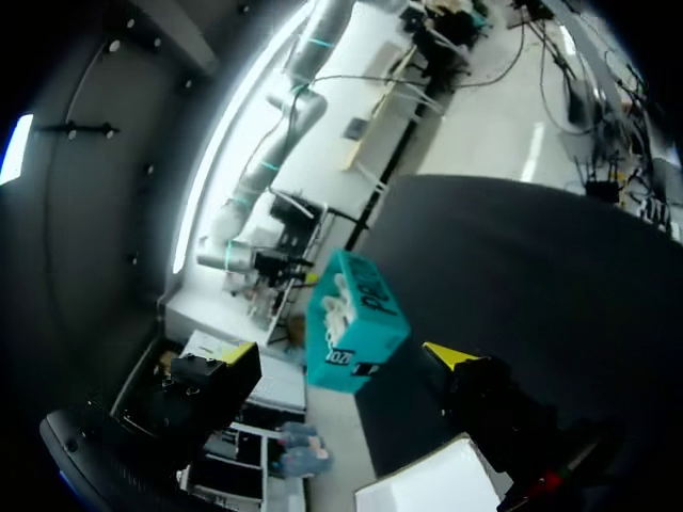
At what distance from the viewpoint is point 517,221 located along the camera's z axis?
0.332 meters

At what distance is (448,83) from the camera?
2229mm

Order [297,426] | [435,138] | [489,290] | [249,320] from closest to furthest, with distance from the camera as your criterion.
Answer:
[489,290], [297,426], [435,138], [249,320]

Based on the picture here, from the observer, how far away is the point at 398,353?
520 millimetres

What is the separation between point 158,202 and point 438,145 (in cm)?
381.3

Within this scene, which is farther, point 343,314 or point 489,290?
point 343,314

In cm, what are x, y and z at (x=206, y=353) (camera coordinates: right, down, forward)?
(-191.2, 128.1, 256.1)

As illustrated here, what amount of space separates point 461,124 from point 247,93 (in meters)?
2.846

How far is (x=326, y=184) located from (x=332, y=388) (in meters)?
2.869

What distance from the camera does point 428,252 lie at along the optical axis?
1.889 ft

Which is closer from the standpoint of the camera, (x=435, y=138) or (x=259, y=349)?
(x=435, y=138)

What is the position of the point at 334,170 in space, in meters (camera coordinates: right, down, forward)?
(-0.115, -1.298, 2.981)

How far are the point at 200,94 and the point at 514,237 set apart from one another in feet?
11.670

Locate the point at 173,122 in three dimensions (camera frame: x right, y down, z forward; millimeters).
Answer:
(-2341, -1944, 1985)

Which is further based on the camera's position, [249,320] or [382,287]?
[249,320]

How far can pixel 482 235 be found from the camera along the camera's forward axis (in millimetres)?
410

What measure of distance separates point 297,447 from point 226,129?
13.194 ft

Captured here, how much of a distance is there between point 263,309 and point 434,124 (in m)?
3.739

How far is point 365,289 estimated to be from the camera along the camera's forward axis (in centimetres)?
60.5

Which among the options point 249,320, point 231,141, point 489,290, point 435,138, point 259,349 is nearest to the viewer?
point 489,290

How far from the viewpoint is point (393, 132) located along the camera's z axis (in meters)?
2.944

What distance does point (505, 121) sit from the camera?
1240 millimetres

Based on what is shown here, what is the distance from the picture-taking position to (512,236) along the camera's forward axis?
33.4 centimetres
